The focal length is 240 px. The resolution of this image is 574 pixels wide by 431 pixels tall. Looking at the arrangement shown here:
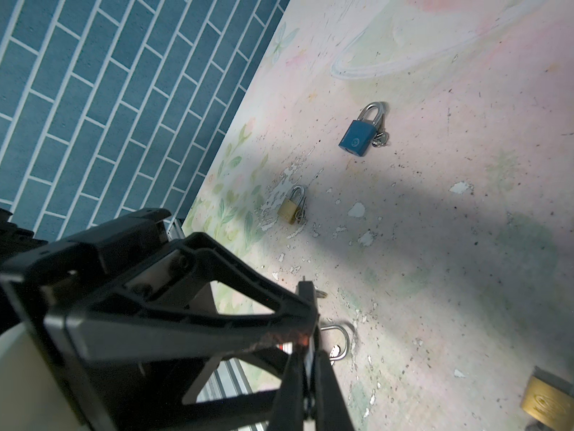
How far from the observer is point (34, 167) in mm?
549

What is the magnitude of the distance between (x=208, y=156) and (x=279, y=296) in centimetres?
67.0

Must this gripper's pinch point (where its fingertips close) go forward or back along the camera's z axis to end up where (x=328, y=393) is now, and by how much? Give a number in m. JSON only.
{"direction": "back", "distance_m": 0.023}

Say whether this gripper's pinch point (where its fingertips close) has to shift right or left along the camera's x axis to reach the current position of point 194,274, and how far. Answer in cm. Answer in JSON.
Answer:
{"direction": "left", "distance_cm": 5.0}

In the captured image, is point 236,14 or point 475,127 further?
point 236,14

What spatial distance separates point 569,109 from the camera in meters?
0.16

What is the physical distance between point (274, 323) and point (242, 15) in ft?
2.46

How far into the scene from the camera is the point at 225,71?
65.9cm

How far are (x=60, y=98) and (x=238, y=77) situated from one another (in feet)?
1.24

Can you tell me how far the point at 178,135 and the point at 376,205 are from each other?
57.8cm

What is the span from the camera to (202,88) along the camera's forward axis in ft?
2.12

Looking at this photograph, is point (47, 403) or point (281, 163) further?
point (281, 163)

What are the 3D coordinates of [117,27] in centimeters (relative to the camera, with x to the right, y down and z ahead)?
(-33.9, -35.5, 53.7)

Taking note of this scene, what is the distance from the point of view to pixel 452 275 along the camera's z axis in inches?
7.19

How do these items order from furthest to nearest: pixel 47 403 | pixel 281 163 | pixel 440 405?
pixel 281 163
pixel 440 405
pixel 47 403

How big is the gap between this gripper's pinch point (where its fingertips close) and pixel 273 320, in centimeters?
2.0

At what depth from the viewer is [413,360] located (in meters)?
0.18

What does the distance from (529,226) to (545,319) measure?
58mm

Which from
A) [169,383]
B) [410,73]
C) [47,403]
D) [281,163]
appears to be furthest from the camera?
[281,163]

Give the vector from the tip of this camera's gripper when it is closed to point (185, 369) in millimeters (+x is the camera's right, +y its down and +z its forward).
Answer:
(-58, 19, 33)

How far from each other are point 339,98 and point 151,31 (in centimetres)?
47.0

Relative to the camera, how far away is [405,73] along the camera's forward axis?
282 mm

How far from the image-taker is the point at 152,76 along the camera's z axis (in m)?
0.59

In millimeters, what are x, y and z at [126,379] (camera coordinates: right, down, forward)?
(-65, 63, 102)

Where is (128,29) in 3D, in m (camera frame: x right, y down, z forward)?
(-0.324, -0.357, 0.545)

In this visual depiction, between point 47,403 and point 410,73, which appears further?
point 410,73

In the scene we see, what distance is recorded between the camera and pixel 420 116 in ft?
0.81
